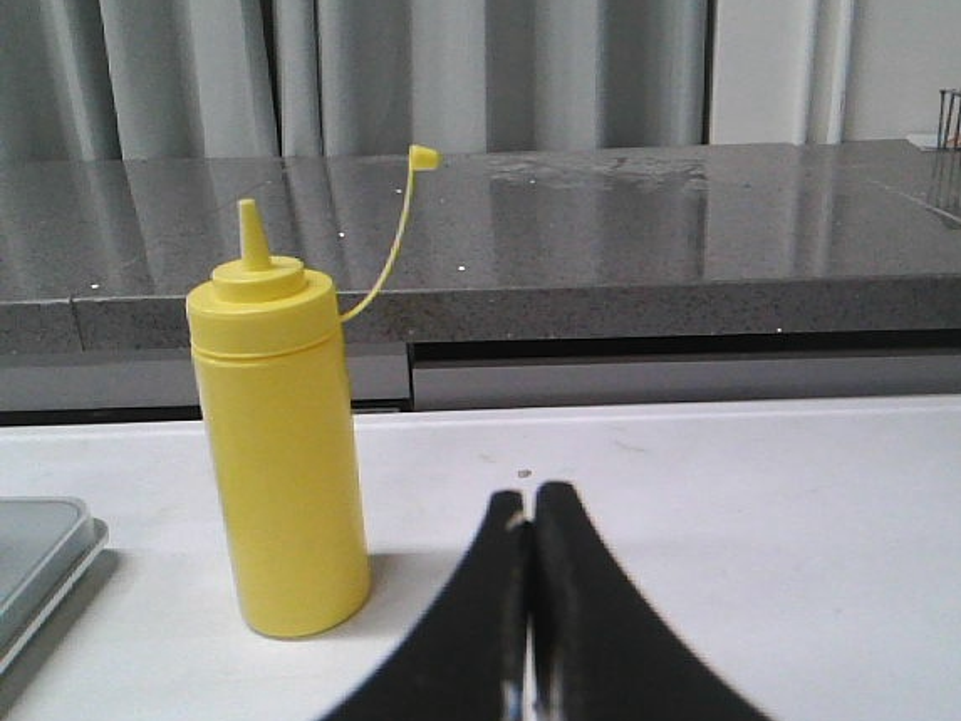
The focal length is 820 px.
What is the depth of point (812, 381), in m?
0.61
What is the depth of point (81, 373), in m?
0.60
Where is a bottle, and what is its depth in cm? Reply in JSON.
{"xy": [265, 329], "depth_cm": 32.1}
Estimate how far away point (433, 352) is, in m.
0.60
